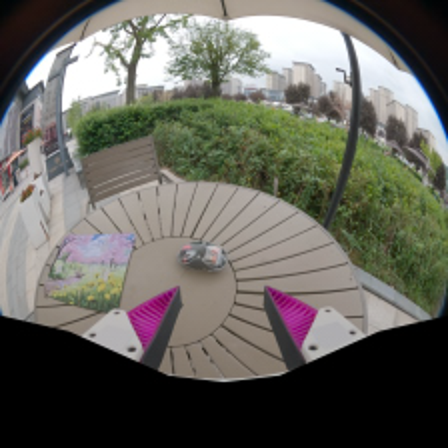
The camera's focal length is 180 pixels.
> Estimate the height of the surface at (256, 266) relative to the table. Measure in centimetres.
0.0
